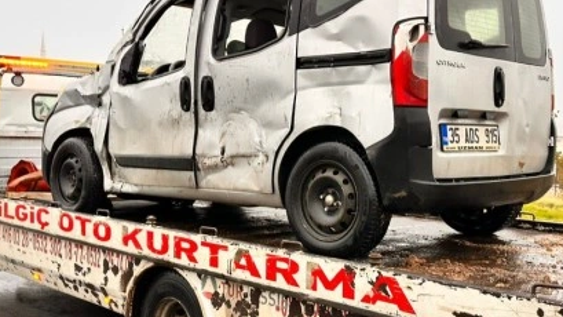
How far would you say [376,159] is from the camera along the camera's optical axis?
376 cm

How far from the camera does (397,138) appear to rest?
3.69 metres

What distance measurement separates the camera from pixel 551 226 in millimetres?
5380

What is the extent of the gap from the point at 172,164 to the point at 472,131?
208 centimetres

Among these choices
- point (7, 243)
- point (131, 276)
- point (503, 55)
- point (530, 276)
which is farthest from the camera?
point (7, 243)

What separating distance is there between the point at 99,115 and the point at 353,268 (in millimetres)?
2971

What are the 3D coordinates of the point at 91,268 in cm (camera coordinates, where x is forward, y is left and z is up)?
(539, 140, -81)

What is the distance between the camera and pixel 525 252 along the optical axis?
4.25 metres

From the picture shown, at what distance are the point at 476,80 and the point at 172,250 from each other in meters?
2.06

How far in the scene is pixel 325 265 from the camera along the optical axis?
139 inches

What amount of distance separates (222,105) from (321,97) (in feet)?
2.75

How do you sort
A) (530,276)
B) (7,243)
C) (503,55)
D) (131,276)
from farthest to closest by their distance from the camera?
(7,243) → (131,276) → (503,55) → (530,276)

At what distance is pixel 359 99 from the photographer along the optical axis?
12.6ft

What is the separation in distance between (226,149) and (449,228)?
1.98 metres

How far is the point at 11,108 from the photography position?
765cm

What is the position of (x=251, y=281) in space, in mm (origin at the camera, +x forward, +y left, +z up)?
(3953, 164, -669)

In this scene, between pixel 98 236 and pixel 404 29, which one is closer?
pixel 404 29

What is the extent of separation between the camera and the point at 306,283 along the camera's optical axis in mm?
3636

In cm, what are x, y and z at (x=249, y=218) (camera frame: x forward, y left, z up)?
(600, 26, -49)

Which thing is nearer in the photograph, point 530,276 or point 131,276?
point 530,276

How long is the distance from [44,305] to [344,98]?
4544mm

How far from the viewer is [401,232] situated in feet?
16.9

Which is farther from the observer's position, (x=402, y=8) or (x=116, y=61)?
(x=116, y=61)
